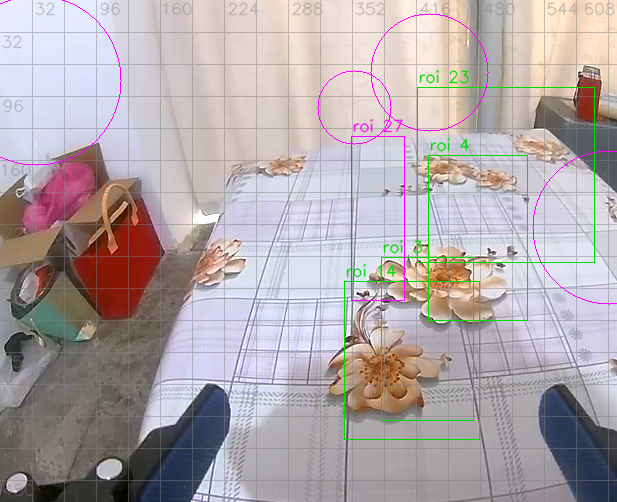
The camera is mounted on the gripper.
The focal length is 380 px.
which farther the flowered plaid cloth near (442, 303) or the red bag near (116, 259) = red bag
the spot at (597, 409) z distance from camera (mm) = 197
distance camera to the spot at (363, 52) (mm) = 1070
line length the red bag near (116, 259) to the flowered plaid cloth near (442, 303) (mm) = 997
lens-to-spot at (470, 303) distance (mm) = 307
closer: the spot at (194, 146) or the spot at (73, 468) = spot at (73, 468)
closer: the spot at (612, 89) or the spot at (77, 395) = spot at (77, 395)
